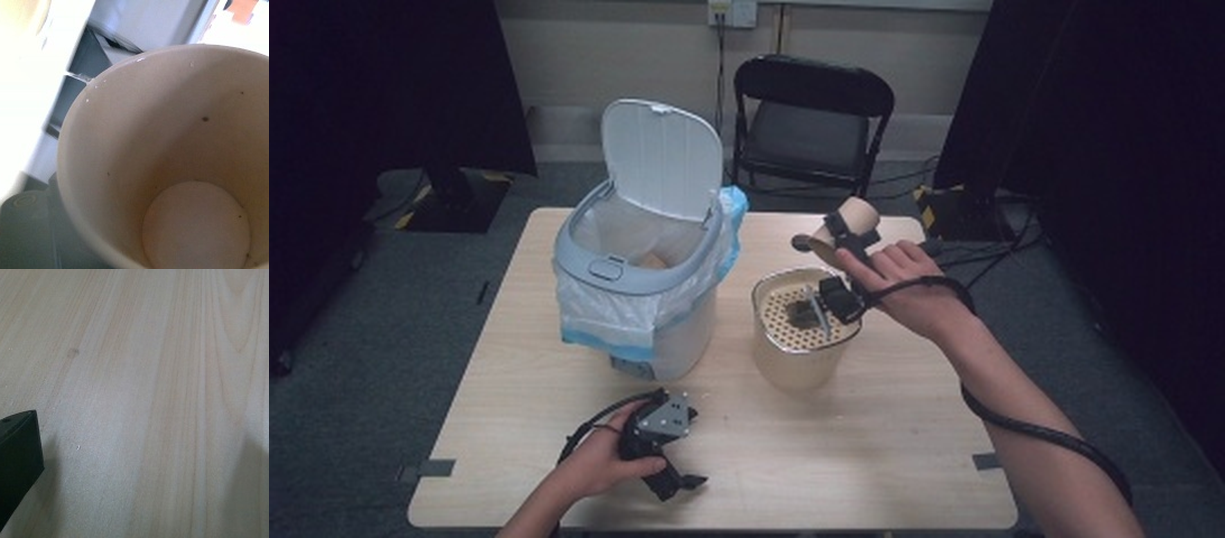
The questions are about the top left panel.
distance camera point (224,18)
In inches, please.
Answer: 50.6
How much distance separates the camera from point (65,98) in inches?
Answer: 38.7
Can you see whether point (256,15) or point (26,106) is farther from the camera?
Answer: point (256,15)
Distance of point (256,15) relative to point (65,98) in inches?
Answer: 42.5
